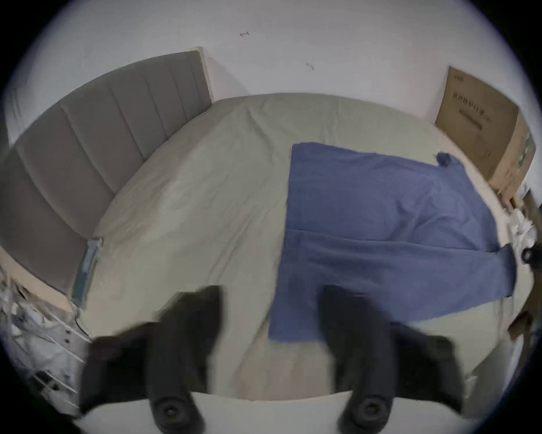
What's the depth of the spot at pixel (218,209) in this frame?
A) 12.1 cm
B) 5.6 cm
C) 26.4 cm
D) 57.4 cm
C

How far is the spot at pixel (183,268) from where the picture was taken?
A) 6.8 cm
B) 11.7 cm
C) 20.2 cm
C

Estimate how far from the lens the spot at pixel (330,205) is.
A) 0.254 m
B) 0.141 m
A

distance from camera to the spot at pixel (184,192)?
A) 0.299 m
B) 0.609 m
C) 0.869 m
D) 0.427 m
A

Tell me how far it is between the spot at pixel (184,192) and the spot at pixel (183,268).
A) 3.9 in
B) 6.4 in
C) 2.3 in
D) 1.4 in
B

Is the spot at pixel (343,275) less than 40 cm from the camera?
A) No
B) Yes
B

